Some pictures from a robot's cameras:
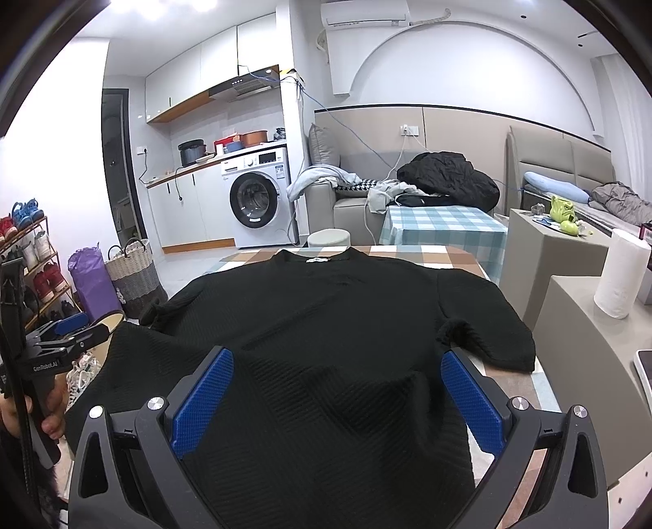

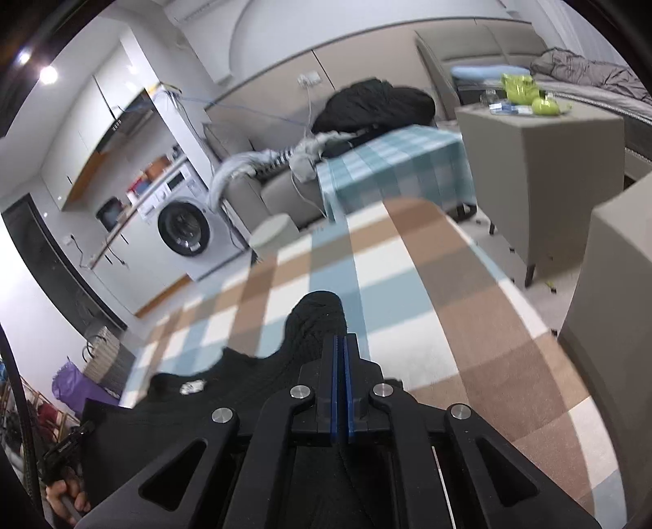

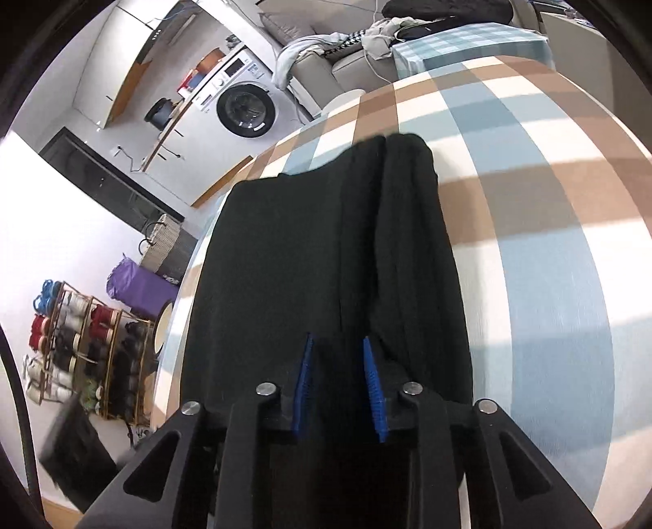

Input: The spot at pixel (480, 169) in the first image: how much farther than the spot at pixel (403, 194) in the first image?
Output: approximately 0.49 meters
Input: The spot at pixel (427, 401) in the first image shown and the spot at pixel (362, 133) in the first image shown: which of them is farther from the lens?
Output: the spot at pixel (362, 133) in the first image shown
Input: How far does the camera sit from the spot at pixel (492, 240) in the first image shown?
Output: approximately 0.98 meters
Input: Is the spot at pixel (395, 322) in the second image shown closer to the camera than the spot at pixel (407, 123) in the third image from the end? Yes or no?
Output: yes
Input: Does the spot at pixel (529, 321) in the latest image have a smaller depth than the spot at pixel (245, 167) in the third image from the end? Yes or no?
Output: yes
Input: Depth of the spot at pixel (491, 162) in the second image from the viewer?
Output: approximately 0.51 meters
